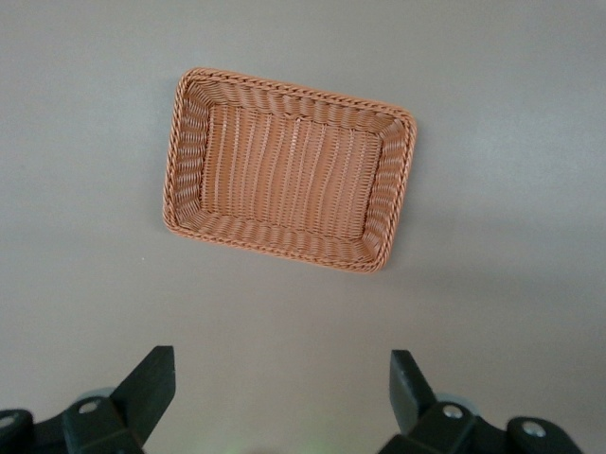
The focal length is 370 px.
So how far away from us is the spot at pixel (108,72) in this picture? Answer in centimeters. A rough figure will do. -> 57 cm.
So how far away from us is the spot at pixel (574,172) in this picture? Answer in centimeters. A rough figure will do. -> 57 cm.
So how far away from us is the spot at pixel (184,276) in this picture? Answer in centimeters. A rough figure will do. -> 63 cm.
